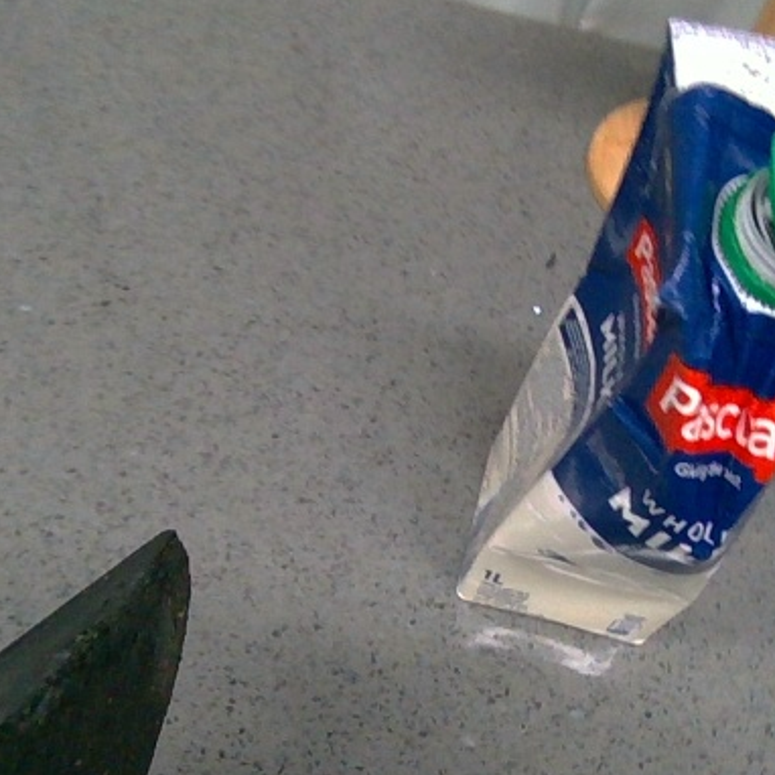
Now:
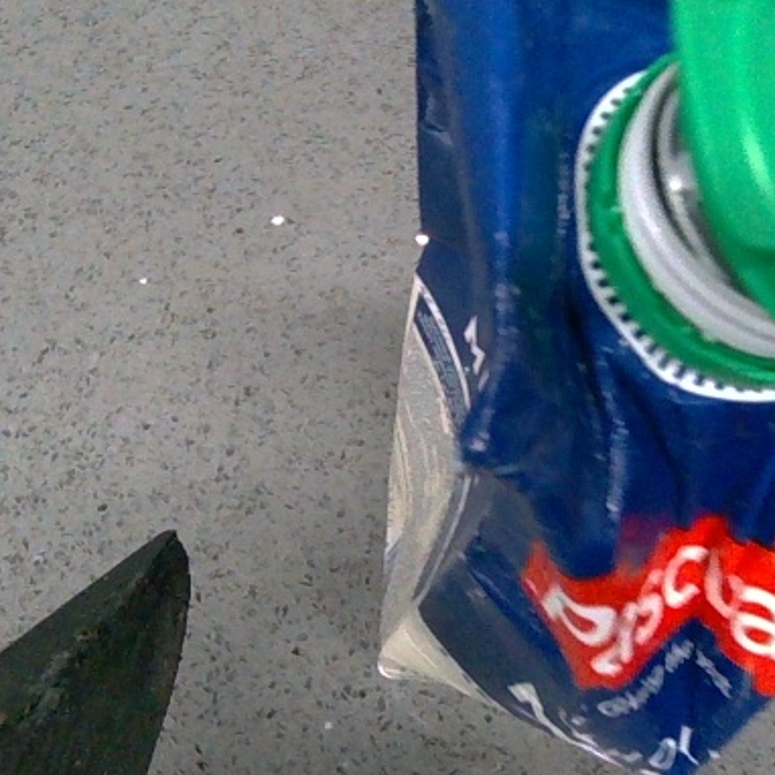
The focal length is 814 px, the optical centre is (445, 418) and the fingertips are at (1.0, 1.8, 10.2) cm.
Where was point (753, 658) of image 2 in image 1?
[755, 459]
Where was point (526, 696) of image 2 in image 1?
[620, 501]
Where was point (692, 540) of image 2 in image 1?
[735, 399]
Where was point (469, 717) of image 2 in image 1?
[517, 640]
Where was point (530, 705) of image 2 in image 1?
[621, 507]
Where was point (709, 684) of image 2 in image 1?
[729, 486]
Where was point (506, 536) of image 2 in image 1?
[642, 381]
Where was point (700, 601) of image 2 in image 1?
[732, 441]
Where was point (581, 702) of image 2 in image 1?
[665, 465]
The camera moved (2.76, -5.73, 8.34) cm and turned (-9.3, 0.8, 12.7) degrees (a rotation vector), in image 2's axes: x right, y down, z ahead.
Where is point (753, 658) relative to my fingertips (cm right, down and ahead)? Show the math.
Same point in image 1: (755, 459)
Lens distortion: small
Corrected for the turn = (755, 459) rotated by (9.3, -0.8, -12.7) degrees = (732, 259)
Disparity in y = 259 − 658 = -399 px
Pixels from centre = 259 − 418 = -159 px
Depth = (focal length × move down − pixels from centre × move ahead) / disparity = (814 × (-5.73) − (-159) × 8.34) / (-399) = (-4664.22 − (-1326.06)) / (-399) = -3338.16 / (-399) = 8.4 cm
Right of the camera = (x − centre x) × depth / focal length = (753 − 445) × 8.4 / 814 = 3.2 cm
Down from the camera = (y − centre y) × depth / focal length = (658 − 418) × 8.4 / 814 = 2.5 cm
From the fingertips = (right, down, depth) − fingertips = (3.2, 2.5, 8.4) − (1.0, 1.8, 10.2) = (2.2, 0.7, -1.8) cm
If I closed now, would that point be between the fingertips? maybe
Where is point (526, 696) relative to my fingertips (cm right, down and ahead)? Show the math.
Same point in image 1: (620, 501)
Lens distortion: small
Corrected for the turn = (620, 501) rotated by (9.3, -0.8, -12.7) degrees = (608, 330)
Disparity in y = 330 − 696 = -366 px
Pixels from centre = 330 − 418 = -88 px
Depth = (focal length × move down − pixels from centre × move ahead) / disparity = (814 × (-5.73) − (-88) × 8.34) / (-366) = (-4664.22 − (-733.92)) / (-366) = -3930.3 / (-366) = 10.7 cm
Right of the camera = (x − centre x) × depth / focal length = (526 − 445) × 10.7 / 814 = 1.1 cm
Down from the camera = (y − centre y) × depth / focal length = (696 − 418) × 10.7 / 814 = 3.7 cm
From the fingertips = (right, down, depth) − fingertips = (1.1, 3.7, 10.7) − (1.0, 1.8, 10.2) = (0.1, 1.9, 0.5) cm
If I closed now, would that point be between the fingertips? no
